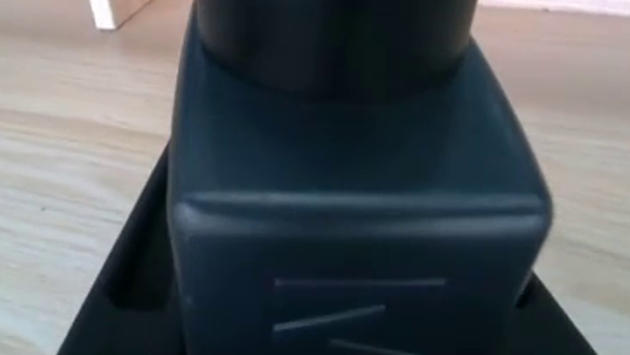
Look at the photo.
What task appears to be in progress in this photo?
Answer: No particular task can be determined from this view alone.
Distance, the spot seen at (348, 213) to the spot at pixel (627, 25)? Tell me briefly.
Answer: roughly 41.3 centimeters
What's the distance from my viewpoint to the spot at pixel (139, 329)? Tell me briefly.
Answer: The camera is 7.6 centimeters from the spot at pixel (139, 329).
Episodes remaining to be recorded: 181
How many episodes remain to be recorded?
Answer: 181 episodes
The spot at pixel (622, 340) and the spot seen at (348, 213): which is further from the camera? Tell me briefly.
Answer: It's the spot at pixel (622, 340).
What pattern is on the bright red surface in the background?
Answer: The background surface is not bright red; it is pale brown with a wood grain pattern.
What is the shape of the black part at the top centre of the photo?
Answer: It appears to be cylindrical.
